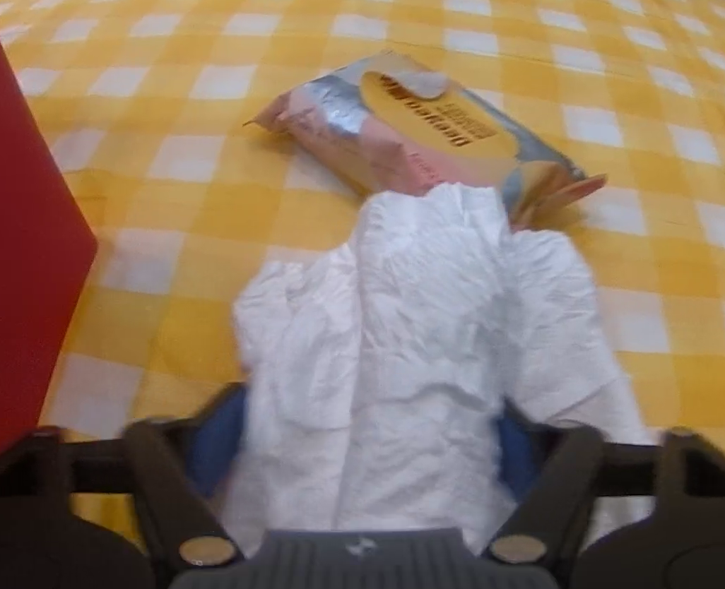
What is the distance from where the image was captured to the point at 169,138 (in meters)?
0.218

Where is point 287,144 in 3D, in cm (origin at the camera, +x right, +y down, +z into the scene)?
(-3.2, -6.3, 21.5)

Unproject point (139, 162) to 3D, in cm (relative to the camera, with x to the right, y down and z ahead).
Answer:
(-9.7, -5.7, 21.0)

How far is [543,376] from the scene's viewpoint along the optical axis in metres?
0.121

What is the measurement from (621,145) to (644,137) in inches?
0.67

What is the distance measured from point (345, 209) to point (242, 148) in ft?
0.184

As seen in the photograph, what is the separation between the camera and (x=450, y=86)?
7.60 inches

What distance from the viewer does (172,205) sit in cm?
19.8

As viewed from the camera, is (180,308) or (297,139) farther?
(297,139)

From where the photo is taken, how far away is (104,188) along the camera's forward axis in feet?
0.666

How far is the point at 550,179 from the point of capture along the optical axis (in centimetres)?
17.5

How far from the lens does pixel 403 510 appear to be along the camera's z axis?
0.311 ft

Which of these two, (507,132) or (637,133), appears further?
(637,133)

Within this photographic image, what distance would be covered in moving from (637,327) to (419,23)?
0.650 feet

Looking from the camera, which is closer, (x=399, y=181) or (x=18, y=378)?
(x=18, y=378)

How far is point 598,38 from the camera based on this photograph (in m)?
0.264

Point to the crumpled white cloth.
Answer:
(422,333)

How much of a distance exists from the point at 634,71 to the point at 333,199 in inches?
7.48
